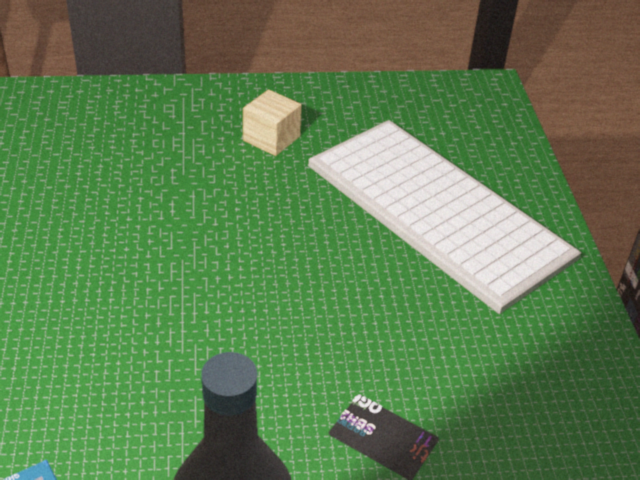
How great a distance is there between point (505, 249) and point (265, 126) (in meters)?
0.317

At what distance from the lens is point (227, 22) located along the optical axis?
295.0 centimetres

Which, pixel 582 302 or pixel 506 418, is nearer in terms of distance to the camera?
pixel 506 418

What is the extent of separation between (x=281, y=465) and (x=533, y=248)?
51.4 cm

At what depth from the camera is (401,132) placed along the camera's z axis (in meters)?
1.152

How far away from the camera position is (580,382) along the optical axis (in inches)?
35.51

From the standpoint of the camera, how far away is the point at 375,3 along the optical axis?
3.083m

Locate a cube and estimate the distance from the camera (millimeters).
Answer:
[272, 122], 1104 millimeters

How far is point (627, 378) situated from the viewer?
908mm

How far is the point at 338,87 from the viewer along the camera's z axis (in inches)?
49.10

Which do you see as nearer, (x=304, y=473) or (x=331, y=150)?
(x=304, y=473)

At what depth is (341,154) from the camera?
1115mm

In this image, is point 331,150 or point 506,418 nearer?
point 506,418

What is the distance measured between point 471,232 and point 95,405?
1.426ft

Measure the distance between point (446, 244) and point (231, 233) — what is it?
23.3 cm

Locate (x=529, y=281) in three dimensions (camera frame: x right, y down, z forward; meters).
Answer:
(0.217, 0.043, 0.979)

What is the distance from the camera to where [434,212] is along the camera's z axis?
105.1cm

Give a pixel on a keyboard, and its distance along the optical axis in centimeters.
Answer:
[446,215], 104.4 centimeters

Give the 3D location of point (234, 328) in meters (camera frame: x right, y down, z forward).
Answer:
(-0.084, 0.087, 0.930)
